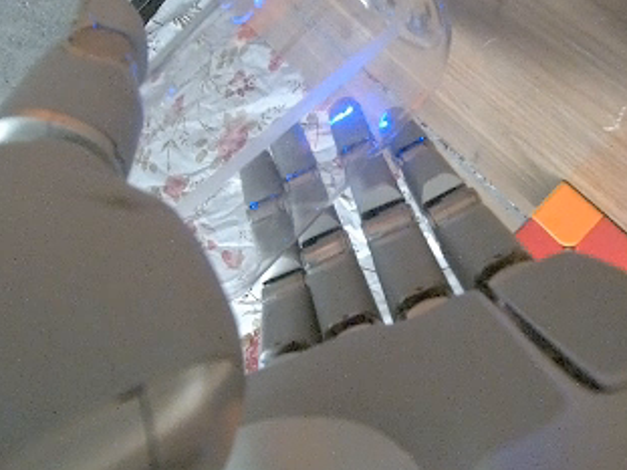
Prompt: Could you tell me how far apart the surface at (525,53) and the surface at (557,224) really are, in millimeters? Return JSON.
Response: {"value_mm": 88}

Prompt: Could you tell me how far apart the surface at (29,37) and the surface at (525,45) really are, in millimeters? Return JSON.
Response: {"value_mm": 907}

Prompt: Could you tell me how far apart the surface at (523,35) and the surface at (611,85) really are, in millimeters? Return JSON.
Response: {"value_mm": 38}

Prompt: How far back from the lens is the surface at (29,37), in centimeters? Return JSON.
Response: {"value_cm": 81.9}

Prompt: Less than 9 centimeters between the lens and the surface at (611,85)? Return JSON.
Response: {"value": false}

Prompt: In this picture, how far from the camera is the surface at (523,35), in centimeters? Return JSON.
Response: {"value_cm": 16.6}

